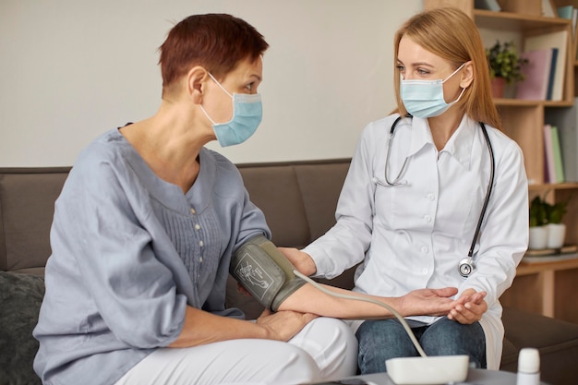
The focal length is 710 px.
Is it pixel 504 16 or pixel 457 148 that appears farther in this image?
pixel 504 16

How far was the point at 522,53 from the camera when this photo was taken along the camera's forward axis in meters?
3.45

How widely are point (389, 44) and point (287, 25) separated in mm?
501

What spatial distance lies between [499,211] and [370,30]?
127 centimetres

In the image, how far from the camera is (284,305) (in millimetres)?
1635

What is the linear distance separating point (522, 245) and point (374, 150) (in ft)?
1.58

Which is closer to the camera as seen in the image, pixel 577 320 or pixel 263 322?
pixel 263 322

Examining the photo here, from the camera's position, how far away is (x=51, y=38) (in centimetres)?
223

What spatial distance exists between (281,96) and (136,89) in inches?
22.7

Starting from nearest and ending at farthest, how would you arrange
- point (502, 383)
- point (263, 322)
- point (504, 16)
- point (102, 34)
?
point (502, 383) < point (263, 322) < point (102, 34) < point (504, 16)

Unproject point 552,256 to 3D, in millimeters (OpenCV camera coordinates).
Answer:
(1193, 288, 3221)

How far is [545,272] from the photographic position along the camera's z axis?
318cm

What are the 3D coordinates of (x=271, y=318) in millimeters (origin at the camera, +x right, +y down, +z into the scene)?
(-38, 282, 1600)

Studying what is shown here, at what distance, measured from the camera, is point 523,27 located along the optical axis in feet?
11.0

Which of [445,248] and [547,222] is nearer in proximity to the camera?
[445,248]

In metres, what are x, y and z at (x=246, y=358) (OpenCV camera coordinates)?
(-0.08, 0.32, 1.38)

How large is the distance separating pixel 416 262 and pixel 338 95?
44.5 inches

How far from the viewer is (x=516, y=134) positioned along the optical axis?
131 inches

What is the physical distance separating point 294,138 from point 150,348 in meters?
1.48

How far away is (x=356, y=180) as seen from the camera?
2.04 meters

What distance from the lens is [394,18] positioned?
2.97 metres

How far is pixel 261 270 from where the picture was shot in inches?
64.5

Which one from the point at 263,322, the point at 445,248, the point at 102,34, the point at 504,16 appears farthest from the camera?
the point at 504,16
